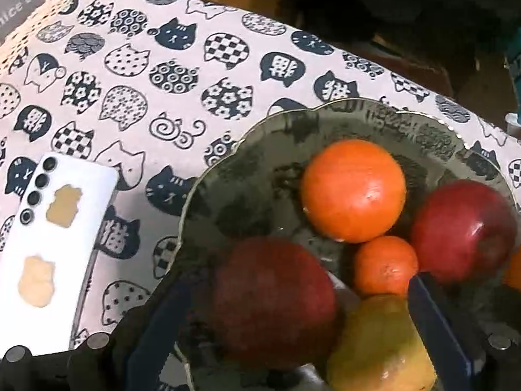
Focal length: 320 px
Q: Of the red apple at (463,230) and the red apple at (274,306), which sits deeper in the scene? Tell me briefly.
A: The more distant is the red apple at (463,230).
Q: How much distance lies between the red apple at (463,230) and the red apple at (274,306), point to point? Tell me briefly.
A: 11.5 centimeters or so.
